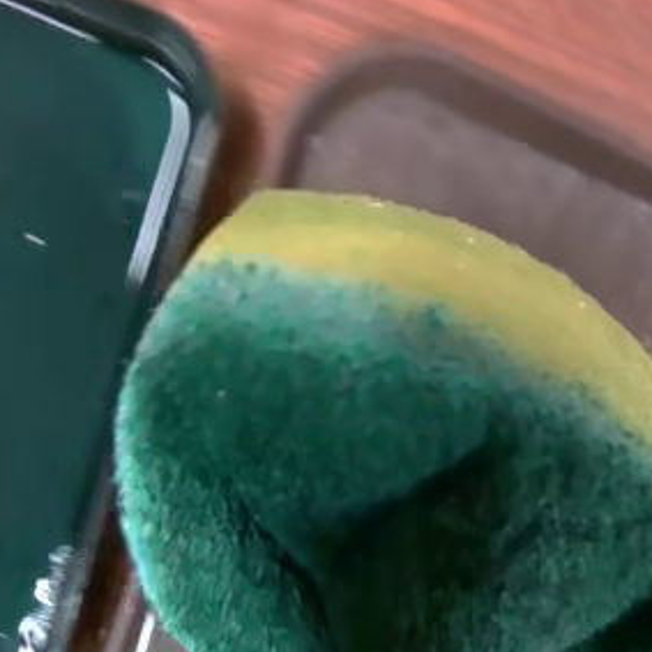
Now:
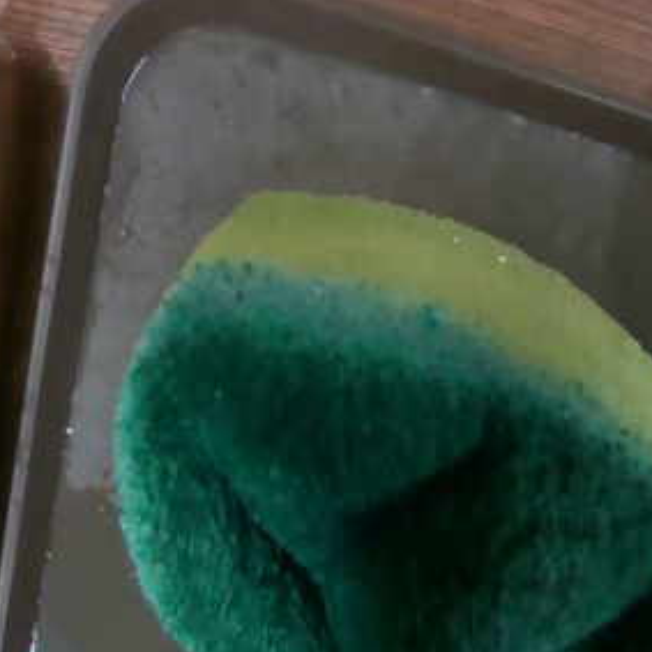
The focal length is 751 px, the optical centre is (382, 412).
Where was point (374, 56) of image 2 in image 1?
[531, 136]
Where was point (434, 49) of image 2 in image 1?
[584, 136]
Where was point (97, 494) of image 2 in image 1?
hidden
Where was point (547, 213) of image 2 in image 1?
out of view
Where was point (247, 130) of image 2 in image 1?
[413, 186]
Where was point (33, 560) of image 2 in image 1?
hidden
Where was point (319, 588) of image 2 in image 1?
moved
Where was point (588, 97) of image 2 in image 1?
out of view
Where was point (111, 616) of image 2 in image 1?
hidden
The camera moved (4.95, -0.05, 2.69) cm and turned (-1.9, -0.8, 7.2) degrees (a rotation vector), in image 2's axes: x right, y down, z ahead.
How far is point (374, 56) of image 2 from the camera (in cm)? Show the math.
Match in image 1: (531, 136)
Lens distortion: small
With the camera's turn undone = (531, 136) rotated by (1.9, 0.8, -7.2) degrees = (506, 89)
Shift in x = 506 - 374 = 132 px
Pixels from centre = 506 - 382 = 124 px
Depth = (focal length * move right - pixels from centre * move ahead) / shift = (751 * 4.95 - 124 * 2.69) / 132 = (3717.45 - 333.56) / 132 = 3383.89 / 132 = 25.6 cm
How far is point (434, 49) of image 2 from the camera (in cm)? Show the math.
Match in image 1: (584, 136)
Lens distortion: small
With the camera's turn undone = (584, 136) rotated by (1.9, 0.8, -7.2) degrees = (560, 82)
Shift in x = 560 - 434 = 126 px
Pixels from centre = 560 - 382 = 178 px
Depth = (focal length * move right - pixels from centre * move ahead) / shift = (751 * 4.95 - 178 * 2.69) / 126 = (3717.45 - 478.82) / 126 = 3238.63 / 126 = 25.7 cm
